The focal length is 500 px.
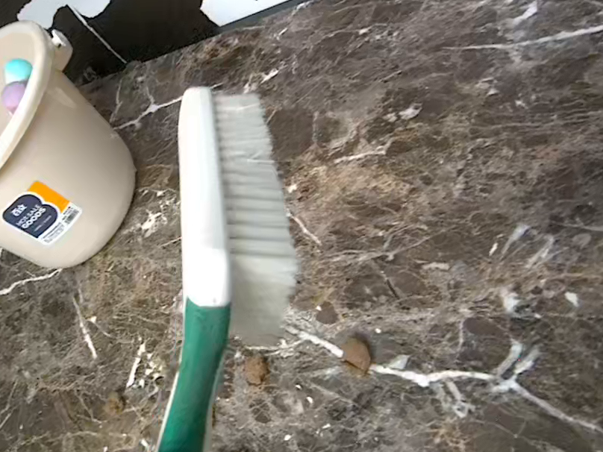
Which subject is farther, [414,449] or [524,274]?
[524,274]

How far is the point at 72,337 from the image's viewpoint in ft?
1.59

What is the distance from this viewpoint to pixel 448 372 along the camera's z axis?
35.7 cm

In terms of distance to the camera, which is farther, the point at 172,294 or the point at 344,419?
the point at 172,294

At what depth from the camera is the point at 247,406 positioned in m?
0.39

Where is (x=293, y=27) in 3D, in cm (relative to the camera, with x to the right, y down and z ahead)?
(-1.3, -19.9, 55.7)

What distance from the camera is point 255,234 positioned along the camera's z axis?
0.12 meters

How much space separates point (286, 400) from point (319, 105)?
0.25 meters

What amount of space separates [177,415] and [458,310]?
29.8cm

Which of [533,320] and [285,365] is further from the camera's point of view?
[285,365]

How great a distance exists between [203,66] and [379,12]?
0.20 meters

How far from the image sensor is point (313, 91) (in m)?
0.51

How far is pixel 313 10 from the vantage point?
55.6 cm

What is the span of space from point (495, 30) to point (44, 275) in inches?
19.70

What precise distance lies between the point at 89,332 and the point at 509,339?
0.36 metres

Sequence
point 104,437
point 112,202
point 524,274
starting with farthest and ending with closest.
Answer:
point 112,202
point 104,437
point 524,274

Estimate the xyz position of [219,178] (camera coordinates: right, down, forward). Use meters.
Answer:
(-0.023, -0.012, 0.137)

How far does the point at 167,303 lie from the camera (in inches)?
18.12

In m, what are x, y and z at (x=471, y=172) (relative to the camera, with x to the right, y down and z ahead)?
(0.114, -0.036, 0.412)

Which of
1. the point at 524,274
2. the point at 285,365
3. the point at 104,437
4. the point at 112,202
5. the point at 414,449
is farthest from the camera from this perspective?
the point at 112,202

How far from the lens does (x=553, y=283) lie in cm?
36.2

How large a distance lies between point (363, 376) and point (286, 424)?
0.209 ft

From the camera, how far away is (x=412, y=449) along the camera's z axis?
1.127 ft
